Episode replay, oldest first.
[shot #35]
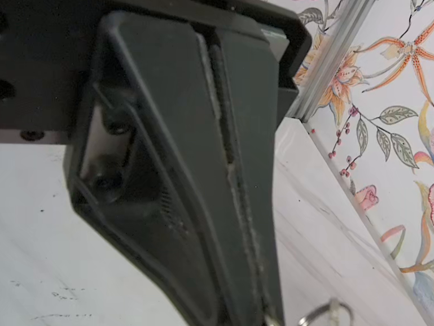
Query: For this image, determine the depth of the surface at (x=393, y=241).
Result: About 683 mm
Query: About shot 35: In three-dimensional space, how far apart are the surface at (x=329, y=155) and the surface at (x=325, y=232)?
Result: About 273 mm
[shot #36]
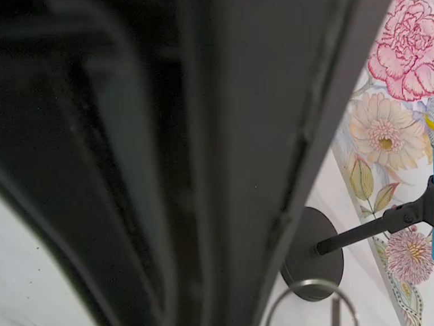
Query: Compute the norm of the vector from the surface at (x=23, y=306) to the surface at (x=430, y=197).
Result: About 341 mm
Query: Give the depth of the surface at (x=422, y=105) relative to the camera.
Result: About 522 mm
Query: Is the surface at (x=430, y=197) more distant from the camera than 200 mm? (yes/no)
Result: Yes
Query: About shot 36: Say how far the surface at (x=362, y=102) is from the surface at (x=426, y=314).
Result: About 351 mm
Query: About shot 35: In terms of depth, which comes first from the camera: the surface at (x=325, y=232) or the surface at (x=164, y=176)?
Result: The surface at (x=164, y=176)
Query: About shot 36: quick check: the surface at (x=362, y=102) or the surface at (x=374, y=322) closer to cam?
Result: The surface at (x=374, y=322)
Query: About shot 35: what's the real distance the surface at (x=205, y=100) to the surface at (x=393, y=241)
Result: About 697 mm
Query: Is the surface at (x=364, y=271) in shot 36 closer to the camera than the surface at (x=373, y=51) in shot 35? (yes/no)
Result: Yes
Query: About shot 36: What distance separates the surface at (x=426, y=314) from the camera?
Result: About 556 mm
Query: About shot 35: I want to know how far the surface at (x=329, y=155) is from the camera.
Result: About 863 mm
